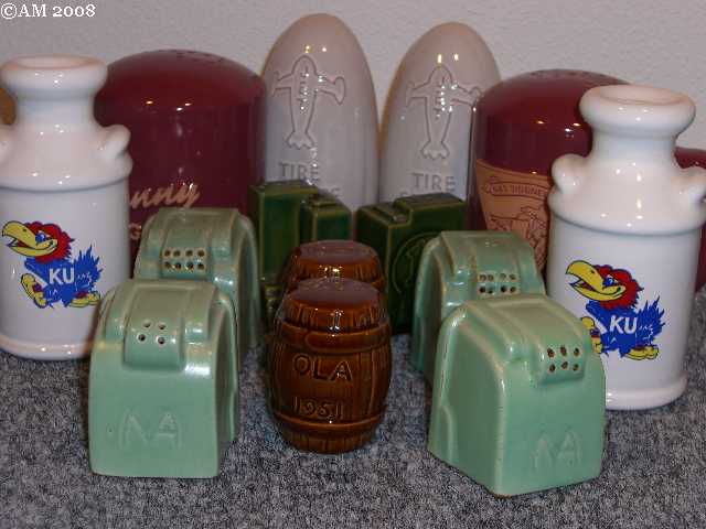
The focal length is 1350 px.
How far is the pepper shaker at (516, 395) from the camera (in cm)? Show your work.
Endpoints: (516, 296), (516, 495)
Real span ≈ 7.1 cm
Apparent span = 495 - 296 = 199 px
Depth = focal length · real span / apparent span = 1350 · 7.1 / 199 = 48.2 cm
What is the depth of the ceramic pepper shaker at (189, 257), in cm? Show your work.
Endpoints: (241, 213), (241, 361)
Real span ≈ 6.3 cm
Apparent span = 361 - 213 = 148 px
Depth = focal length · real span / apparent span = 1350 · 6.3 / 148 = 57.5 cm
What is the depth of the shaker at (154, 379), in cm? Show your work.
Endpoints: (163, 280), (163, 477)
Real span ≈ 7.0 cm
Apparent span = 477 - 280 = 197 px
Depth = focal length · real span / apparent span = 1350 · 7.0 / 197 = 48.0 cm
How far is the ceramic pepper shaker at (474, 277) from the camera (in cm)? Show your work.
Endpoints: (431, 239), (431, 381)
Real span ≈ 5.9 cm
Apparent span = 381 - 239 = 142 px
Depth = focal length · real span / apparent span = 1350 · 5.9 / 142 = 56.1 cm
